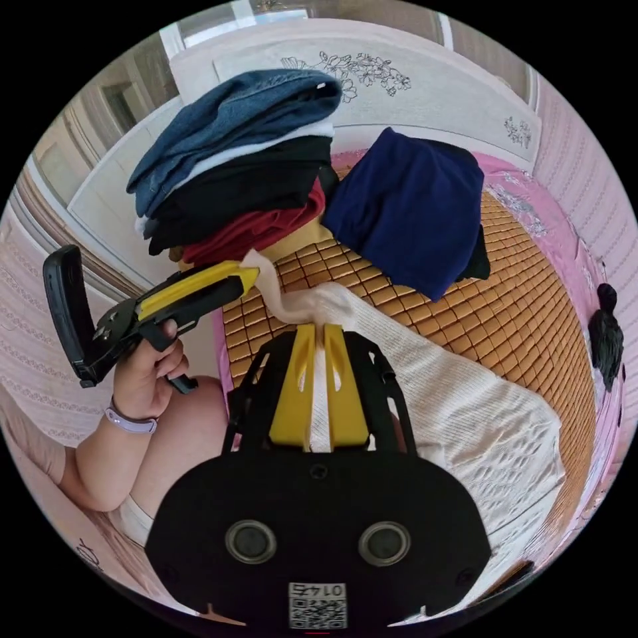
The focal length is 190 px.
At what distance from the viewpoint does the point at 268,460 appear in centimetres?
4.6

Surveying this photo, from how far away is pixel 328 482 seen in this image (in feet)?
0.136
